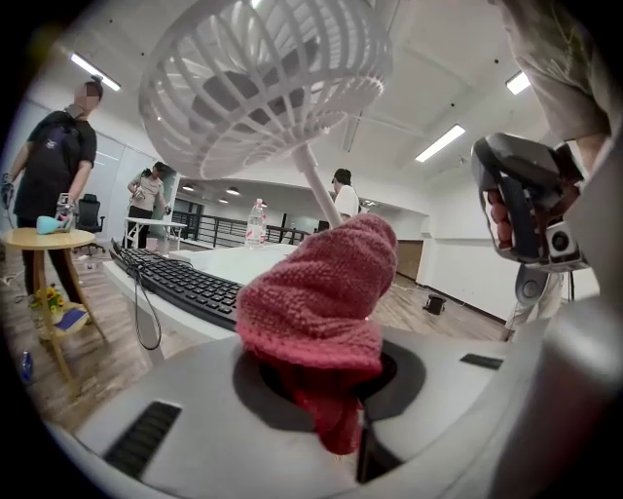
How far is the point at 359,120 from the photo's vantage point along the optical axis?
7.710ft

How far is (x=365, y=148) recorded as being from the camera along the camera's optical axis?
126.95 inches

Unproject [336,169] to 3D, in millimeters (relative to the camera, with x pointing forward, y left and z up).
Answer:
(3471, -323, 1861)

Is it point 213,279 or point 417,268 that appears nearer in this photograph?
point 213,279

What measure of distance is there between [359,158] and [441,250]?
317.8 cm

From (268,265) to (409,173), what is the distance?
4442 mm

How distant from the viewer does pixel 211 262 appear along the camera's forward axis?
391 mm

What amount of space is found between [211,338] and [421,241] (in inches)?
193.17

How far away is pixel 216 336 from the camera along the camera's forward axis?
12.2cm

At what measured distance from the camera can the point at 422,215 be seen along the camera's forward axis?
12.618 feet

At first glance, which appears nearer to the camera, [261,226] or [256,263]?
[256,263]

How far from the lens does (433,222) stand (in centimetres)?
345.8

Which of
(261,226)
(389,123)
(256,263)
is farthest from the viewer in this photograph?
(389,123)

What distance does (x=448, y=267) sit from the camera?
280.9 centimetres

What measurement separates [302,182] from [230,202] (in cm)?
309.8

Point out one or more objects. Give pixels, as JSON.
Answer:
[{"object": "bunched red knitted cloth", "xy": [320, 311]}]

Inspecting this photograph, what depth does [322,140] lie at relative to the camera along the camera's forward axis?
3.315 meters

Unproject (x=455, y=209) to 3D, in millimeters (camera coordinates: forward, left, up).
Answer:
(2711, -3093, 789)
